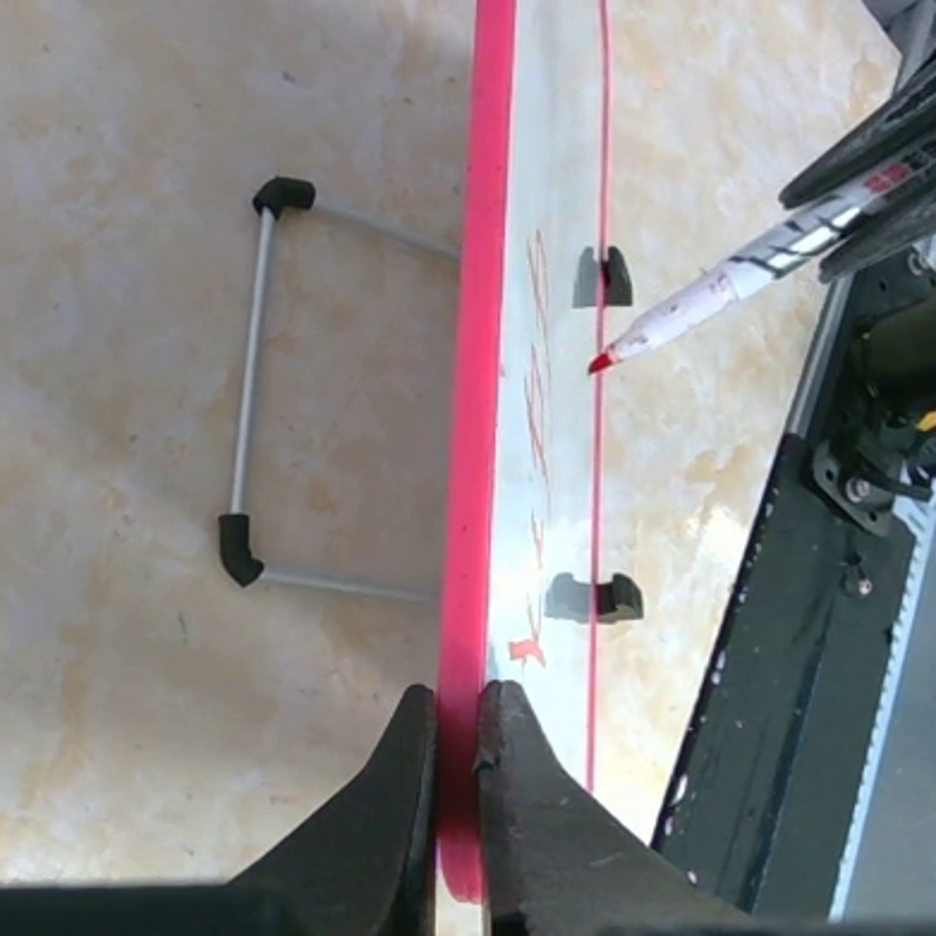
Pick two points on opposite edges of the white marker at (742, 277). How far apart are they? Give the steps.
Real size ≈ 6.5 cm
Opposite edges: (607, 368), (872, 191)
Apparent size = √((872 - 607)² + (368 - 191)²) = 319 px
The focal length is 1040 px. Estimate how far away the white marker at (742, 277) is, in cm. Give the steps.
Distance from the camera = focal length × real size / apparent size = 1040 × 6.5 / 319 = 21.2 cm
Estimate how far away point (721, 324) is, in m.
0.539
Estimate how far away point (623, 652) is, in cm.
46.5
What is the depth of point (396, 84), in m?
0.437
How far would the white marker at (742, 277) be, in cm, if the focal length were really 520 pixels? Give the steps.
Distance from the camera = focal length × real size / apparent size = 520 × 6.5 / 319 = 10.6 cm
